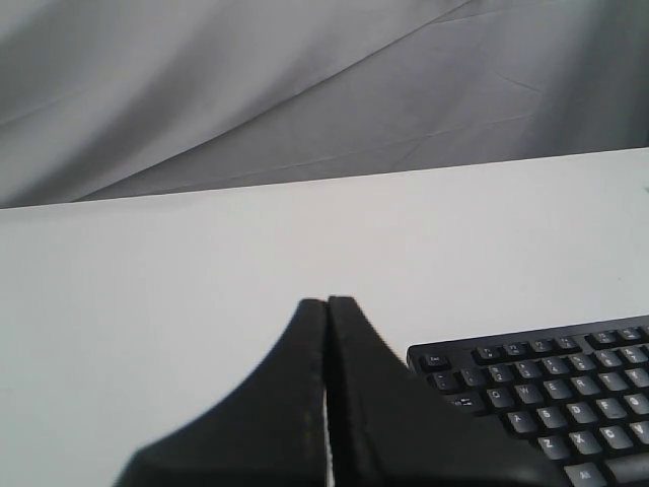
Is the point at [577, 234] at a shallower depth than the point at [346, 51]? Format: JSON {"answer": true}
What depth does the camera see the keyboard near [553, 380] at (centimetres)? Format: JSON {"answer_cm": 33}
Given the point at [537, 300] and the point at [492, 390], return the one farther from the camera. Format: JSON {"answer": "point at [537, 300]"}
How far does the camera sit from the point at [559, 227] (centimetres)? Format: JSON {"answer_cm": 52}
